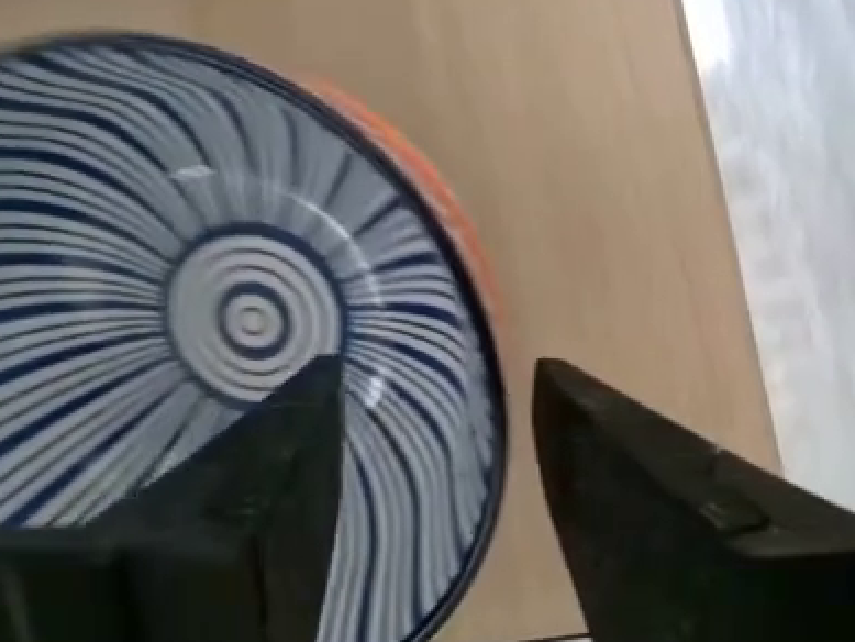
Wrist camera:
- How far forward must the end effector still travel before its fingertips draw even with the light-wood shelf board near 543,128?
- ~85 millimeters.
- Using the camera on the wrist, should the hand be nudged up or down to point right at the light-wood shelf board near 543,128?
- Up.
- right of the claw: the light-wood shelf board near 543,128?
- Yes.
